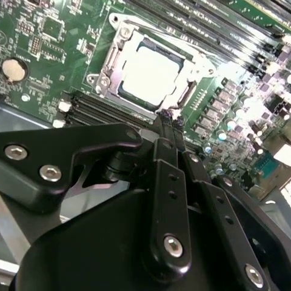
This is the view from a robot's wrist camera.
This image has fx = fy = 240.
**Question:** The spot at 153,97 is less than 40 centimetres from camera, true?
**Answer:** yes

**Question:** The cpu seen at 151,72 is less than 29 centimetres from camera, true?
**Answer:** yes

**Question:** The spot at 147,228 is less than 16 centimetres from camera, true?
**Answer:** yes

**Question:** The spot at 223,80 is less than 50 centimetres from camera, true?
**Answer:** yes

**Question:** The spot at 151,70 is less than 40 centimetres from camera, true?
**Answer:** yes

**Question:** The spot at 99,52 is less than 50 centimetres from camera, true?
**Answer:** yes

